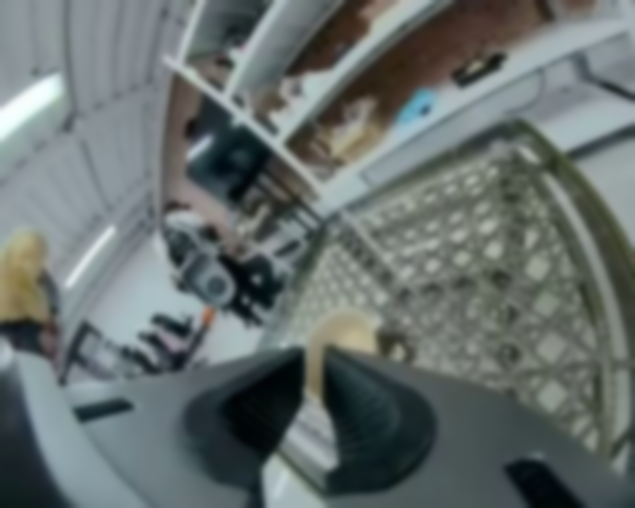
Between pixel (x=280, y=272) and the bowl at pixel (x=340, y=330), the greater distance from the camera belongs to pixel (x=280, y=272).
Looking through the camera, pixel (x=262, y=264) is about 6.7 ft away.
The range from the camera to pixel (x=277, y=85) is 3.8 ft.
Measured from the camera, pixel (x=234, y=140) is 4.1 ft away.
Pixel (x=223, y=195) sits 5.9 ft from the camera.
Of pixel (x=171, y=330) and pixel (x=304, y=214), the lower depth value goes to pixel (x=304, y=214).
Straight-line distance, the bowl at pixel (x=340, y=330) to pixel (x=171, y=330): 13.8 ft.
